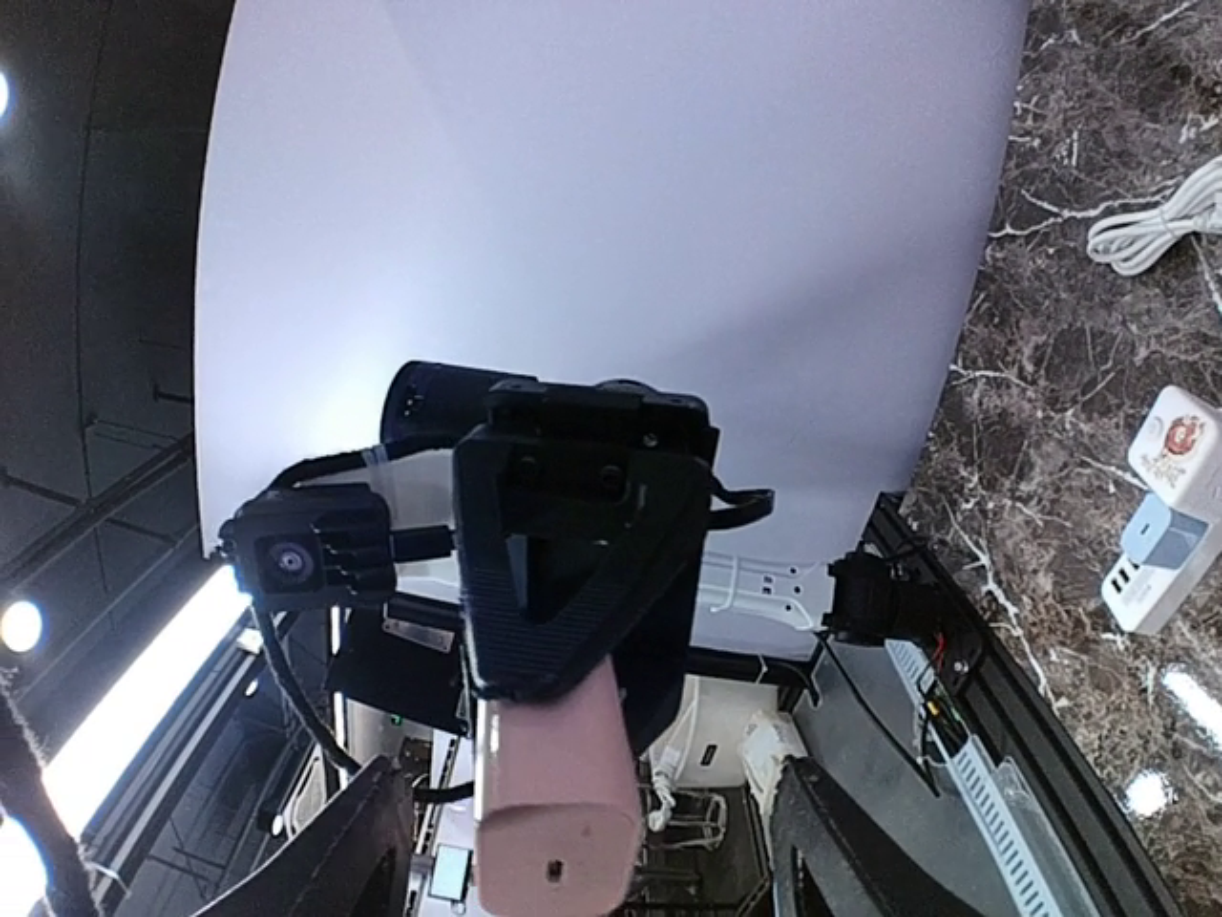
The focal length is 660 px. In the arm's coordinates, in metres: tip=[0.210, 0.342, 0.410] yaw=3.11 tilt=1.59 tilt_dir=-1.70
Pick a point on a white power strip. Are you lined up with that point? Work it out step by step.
White power strip: pixel (1138, 593)
Spot straight below the gripper: (596, 792)
Error right in the picture ≈ -0.033 m (as if seen from straight overhead; perspective puts the point's pixel right of the landing spot)
Error up in the picture ≈ 0.207 m
Picture right, in the arm's axes = (cos(yaw), sin(yaw)) = (cos(3.11), sin(3.11)) = (-1.000, 0.032)
Picture up, in the arm's axes = (-sin(yaw), cos(yaw)) = (-0.032, -1.000)
Move = error right * picture right + error up * picture up = -0.033 * (-1.000, 0.032) + 0.207 * (-0.032, -1.000) = (0.026, -0.208) m
New position = tip + move = (0.210, 0.342) + (0.026, -0.208) = (0.236, 0.134) m
Distance to move = sqrt(0.026^2 + (-0.208)^2) = 0.210 m
Lined up (within 0.02 m)? 0.210 >= 0.02, so no
